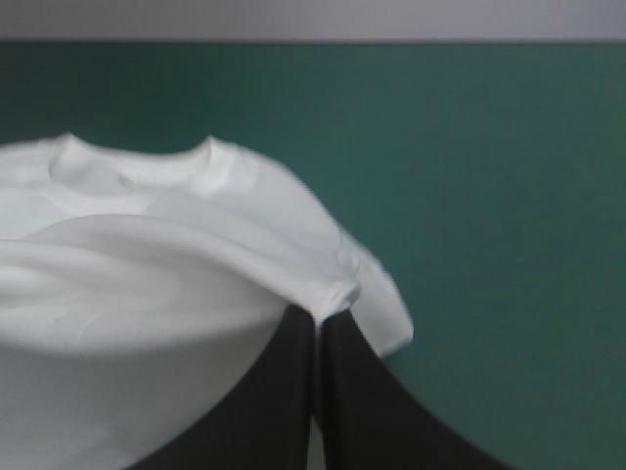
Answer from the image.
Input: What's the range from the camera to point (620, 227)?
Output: 40.6 centimetres
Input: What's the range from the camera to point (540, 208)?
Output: 41.4 centimetres
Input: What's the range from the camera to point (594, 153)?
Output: 42.6 centimetres
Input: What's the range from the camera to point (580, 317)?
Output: 38.7 centimetres
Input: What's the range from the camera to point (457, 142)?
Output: 43.4 centimetres
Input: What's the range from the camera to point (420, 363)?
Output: 38.4 centimetres
